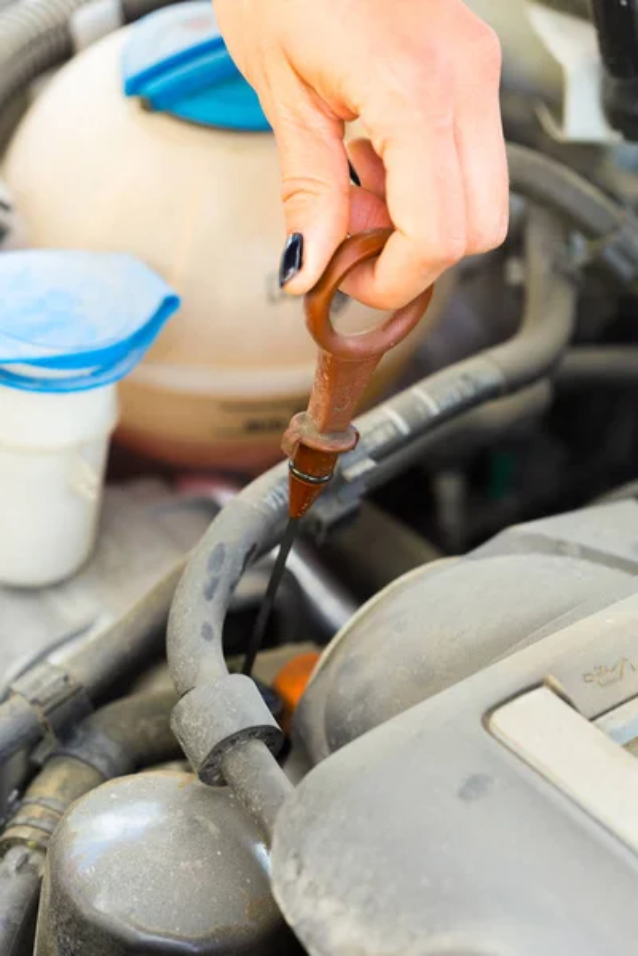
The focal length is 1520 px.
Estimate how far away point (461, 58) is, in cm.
50.6
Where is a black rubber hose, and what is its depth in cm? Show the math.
Pixel: (268, 510)
Opposite edges: (177, 735), (560, 233)
Span in pixels = √((560 - 177)² + (735 - 233)²) = 631 px
Physical span ≈ 26.8 cm
Depth = focal length × physical span / span in pixels = 1520 × 26.8 / 631 = 64.6 cm
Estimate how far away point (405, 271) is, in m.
0.498
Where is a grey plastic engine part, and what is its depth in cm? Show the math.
Pixel: (160, 873)
Opposite edges: (48, 870), (268, 880)
Span in pixels = √((268 - 48)² + (880 - 870)²) = 220 px
Physical span ≈ 7.4 cm
Depth = focal length × physical span / span in pixels = 1520 × 7.4 / 220 = 51.1 cm
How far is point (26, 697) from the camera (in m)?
0.626
